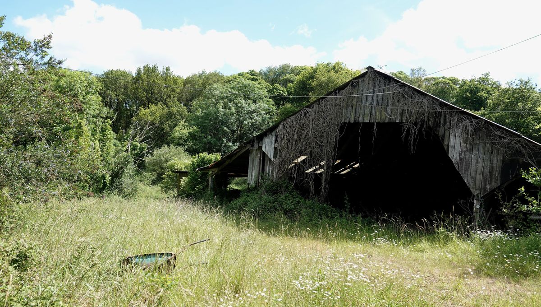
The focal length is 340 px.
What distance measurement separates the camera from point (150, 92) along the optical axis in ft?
145

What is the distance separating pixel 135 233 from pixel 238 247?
1.60 metres

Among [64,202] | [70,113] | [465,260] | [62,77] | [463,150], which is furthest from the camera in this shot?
[62,77]

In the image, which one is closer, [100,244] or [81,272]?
[81,272]

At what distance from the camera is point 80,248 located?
153 inches

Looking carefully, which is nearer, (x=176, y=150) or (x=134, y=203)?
(x=134, y=203)

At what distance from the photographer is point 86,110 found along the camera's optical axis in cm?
2369

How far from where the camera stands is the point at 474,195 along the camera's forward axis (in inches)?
366

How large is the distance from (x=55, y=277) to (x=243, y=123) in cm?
3015

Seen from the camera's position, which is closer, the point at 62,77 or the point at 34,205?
the point at 34,205

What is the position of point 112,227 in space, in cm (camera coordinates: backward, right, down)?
(-527, -247, 116)

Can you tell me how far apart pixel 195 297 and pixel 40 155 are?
21.0 feet

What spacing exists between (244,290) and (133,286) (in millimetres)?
1295

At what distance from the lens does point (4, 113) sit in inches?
279

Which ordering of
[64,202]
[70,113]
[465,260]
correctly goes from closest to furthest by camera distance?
[465,260], [64,202], [70,113]

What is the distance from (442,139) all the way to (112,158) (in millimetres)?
20657

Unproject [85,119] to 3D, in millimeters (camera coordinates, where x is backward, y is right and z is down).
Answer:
(-24062, -13147, -2392)

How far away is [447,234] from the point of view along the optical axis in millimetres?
8297

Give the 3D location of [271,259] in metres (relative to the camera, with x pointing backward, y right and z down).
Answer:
(-5.48, 0.02, 1.72)

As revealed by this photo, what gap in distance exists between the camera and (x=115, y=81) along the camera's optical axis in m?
42.1

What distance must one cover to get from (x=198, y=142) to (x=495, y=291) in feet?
100

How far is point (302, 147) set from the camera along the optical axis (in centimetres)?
1245

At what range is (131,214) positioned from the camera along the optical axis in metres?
7.47
